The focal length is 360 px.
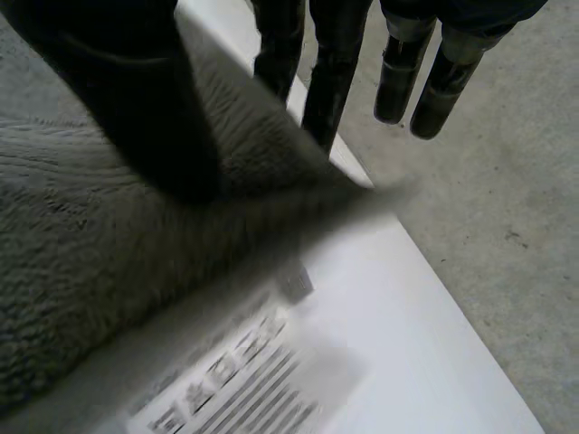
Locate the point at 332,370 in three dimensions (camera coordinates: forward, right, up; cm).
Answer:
(30.2, 3.9, -13.3)

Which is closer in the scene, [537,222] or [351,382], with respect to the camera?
[351,382]

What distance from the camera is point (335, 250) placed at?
14.97 inches

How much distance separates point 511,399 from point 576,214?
0.24 m

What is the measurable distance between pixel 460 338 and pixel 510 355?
77mm

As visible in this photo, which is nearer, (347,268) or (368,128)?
(347,268)

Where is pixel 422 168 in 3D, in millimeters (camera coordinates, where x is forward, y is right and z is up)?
(487, 187, 62)

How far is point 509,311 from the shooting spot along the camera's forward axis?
0.45 meters

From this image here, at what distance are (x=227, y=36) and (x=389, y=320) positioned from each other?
0.41m

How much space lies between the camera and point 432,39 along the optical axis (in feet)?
1.55

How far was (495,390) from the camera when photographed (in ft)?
1.41

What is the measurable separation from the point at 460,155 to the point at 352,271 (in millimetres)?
224

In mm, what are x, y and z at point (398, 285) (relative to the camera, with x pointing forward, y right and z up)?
(421, 133, -84)

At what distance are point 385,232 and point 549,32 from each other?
0.30 m

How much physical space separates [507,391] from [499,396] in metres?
0.02

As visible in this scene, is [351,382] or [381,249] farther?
[381,249]

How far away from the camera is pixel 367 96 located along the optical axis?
0.52 metres

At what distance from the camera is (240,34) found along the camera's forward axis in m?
0.50

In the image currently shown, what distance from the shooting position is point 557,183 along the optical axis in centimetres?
41.2

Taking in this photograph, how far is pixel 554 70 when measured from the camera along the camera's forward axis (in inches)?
15.98

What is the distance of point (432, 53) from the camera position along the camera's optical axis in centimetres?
47.1
